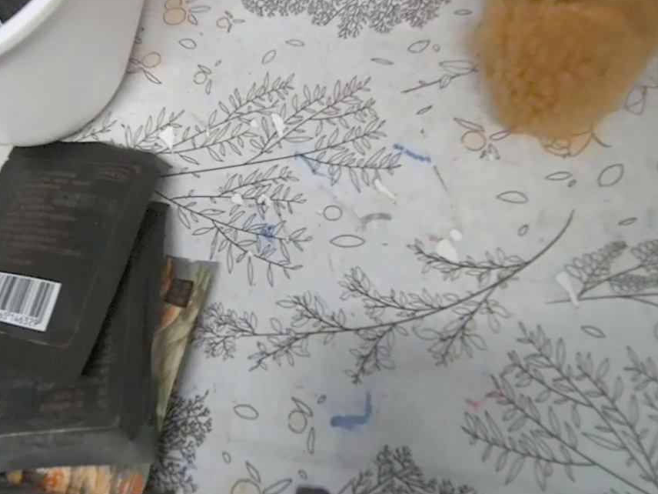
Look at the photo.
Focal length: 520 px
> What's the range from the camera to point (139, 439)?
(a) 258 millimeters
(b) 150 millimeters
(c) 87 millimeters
b
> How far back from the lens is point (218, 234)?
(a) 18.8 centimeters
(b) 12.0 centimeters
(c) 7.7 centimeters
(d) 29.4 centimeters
a
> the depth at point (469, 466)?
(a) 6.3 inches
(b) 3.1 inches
a
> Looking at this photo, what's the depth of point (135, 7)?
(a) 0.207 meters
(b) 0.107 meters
a
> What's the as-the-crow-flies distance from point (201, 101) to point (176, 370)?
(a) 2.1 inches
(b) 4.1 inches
b
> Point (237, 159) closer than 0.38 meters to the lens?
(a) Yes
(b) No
a
